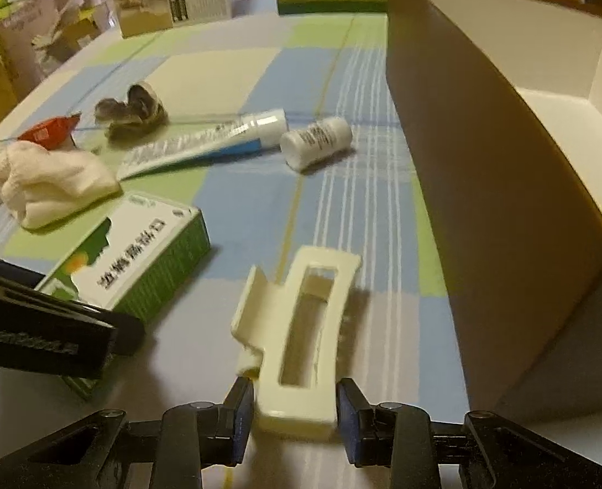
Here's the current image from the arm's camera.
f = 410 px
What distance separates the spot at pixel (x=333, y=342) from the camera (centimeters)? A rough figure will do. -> 14 cm.
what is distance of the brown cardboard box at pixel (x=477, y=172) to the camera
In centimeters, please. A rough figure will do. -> 16 cm.
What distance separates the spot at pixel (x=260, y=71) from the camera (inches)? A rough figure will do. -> 16 in.
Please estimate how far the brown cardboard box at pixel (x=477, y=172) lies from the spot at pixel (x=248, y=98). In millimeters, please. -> 267 mm.
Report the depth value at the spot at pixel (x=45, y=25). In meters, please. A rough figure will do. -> 1.02 m.
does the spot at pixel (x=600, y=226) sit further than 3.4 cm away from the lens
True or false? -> True.
